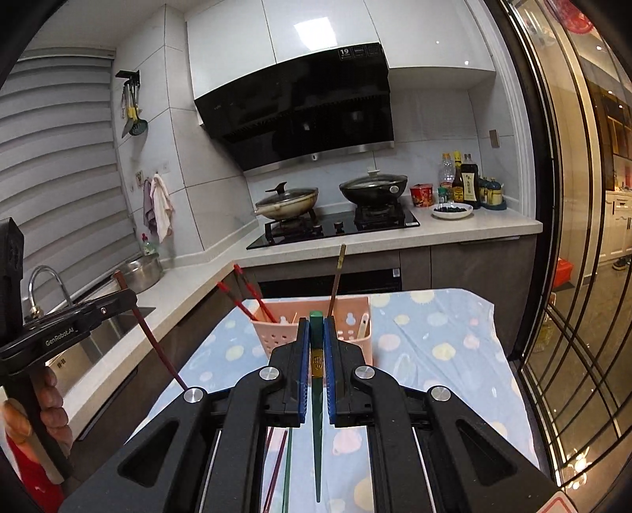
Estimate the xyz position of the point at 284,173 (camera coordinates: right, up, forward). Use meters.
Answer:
(-0.198, 0.550, 1.381)

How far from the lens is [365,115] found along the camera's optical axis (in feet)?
3.383

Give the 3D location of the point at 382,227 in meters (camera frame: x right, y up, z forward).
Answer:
(0.255, 0.146, 0.930)

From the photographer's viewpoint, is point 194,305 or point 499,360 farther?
point 194,305

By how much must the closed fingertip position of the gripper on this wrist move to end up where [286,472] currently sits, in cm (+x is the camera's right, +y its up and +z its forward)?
(-4.4, -25.0, 11.7)

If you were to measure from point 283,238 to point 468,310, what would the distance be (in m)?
0.830

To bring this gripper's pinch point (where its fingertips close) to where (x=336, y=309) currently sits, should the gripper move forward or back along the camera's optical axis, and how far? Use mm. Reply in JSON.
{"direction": "forward", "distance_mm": 266}

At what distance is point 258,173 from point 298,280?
77.3 centimetres

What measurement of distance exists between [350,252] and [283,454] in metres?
0.705

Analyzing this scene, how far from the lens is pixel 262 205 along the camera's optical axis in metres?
1.093

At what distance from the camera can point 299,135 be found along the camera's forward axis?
1.162 meters

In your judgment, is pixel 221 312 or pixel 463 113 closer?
pixel 221 312

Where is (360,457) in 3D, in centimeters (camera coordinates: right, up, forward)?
(5.9, -26.3, 25.4)

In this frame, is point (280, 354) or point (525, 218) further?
point (525, 218)

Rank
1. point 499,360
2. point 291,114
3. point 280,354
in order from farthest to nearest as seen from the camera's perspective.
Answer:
point 291,114 → point 499,360 → point 280,354

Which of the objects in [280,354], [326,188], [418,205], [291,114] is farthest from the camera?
[326,188]

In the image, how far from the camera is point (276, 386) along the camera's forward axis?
0.241ft

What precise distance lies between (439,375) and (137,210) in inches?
55.73

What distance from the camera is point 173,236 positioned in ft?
3.367

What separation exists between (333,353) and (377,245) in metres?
0.793

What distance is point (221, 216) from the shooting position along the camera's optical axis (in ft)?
3.838

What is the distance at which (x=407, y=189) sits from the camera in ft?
4.176

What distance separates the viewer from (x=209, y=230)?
106.4 cm

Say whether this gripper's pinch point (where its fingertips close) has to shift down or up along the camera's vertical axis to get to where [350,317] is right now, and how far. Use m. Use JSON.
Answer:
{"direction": "down", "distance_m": 0.050}

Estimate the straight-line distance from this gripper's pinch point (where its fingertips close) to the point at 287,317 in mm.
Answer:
301

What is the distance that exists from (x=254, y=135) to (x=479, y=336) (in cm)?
130.8

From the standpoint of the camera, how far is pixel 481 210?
0.926m
